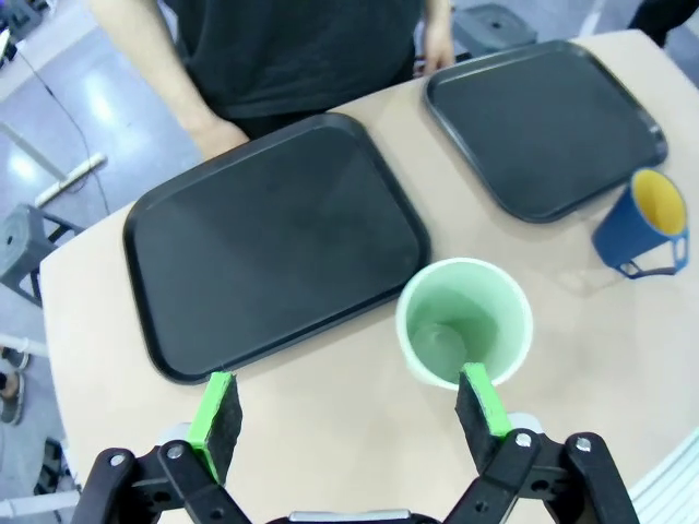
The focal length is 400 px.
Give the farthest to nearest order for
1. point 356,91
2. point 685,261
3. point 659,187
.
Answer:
point 356,91, point 659,187, point 685,261

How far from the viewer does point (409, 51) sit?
0.547 m

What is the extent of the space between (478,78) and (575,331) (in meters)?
0.370

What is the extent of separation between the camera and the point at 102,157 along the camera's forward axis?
162.2 cm

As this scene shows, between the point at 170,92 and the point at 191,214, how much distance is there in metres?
0.190

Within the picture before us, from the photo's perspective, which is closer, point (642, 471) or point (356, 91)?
point (642, 471)

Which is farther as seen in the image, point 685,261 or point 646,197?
point 646,197

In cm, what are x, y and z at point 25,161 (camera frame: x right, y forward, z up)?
(-195.8, 175.1, 65.1)

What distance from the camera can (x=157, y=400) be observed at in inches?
15.53

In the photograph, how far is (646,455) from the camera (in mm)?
324

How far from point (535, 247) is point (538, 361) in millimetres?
130

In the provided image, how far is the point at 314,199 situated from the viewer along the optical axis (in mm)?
457

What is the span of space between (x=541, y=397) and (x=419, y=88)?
42.6cm

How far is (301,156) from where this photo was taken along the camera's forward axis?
1.572 ft

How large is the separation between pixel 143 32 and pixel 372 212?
38.2 centimetres

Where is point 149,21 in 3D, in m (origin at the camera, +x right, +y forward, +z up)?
(-0.257, 0.391, 0.318)

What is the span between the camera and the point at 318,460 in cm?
36.3

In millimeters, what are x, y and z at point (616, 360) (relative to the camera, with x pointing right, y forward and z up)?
(302, 366, -104)

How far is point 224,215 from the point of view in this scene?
0.460 meters

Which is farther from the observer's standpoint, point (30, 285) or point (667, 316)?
point (30, 285)

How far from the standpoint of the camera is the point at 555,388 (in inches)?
14.38

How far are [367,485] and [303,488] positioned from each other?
0.213ft

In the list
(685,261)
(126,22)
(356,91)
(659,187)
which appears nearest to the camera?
(685,261)
